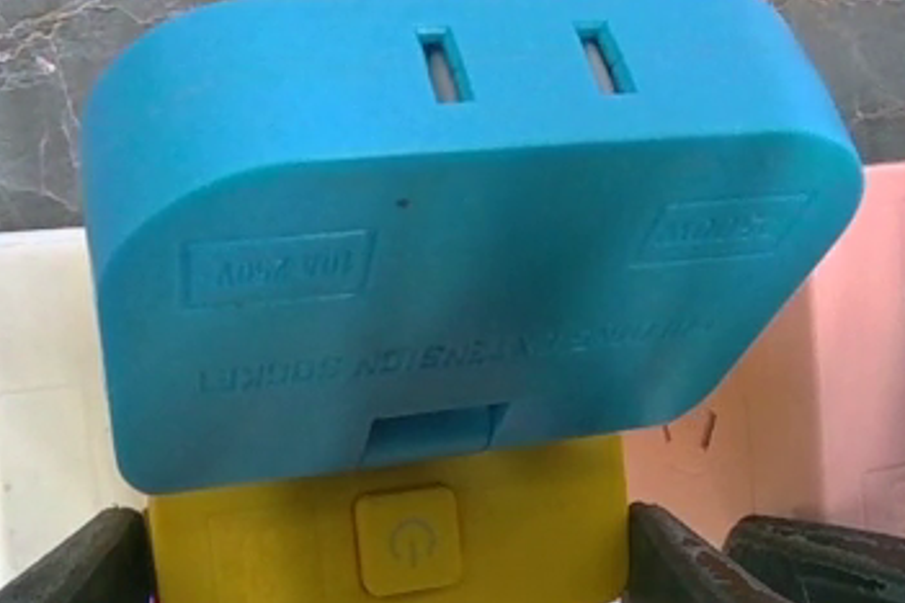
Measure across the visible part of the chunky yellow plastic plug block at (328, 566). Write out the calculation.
Physical size ≈ 5.7 cm
Opposite edges: (159, 589), (624, 526)
Size in the image = √((624 - 159)² + (589 - 526)²) = 469 px
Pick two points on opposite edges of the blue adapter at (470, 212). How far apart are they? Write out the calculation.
Physical size ≈ 5.9 cm
Opposite edges: (93, 260), (858, 164)
Size in the image = √((858 - 93)² + (260 - 164)²) = 771 px
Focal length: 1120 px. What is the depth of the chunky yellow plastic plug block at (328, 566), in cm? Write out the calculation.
Depth = focal length · physical size / size in the image = 1120 · 5.7 / 469 = 13.6 cm
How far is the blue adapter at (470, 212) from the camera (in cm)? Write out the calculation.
Depth = focal length · physical size / size in the image = 1120 · 5.9 / 771 = 8.6 cm
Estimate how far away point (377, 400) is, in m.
0.106
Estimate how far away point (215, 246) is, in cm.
8.0
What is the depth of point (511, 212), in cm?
8.4
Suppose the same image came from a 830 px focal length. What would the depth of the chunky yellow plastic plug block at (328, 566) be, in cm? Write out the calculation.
Depth = focal length · physical size / size in the image = 830 · 5.7 / 469 = 10.1 cm
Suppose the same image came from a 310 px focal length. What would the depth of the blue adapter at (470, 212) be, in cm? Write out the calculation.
Depth = focal length · physical size / size in the image = 310 · 5.9 / 771 = 2.4 cm
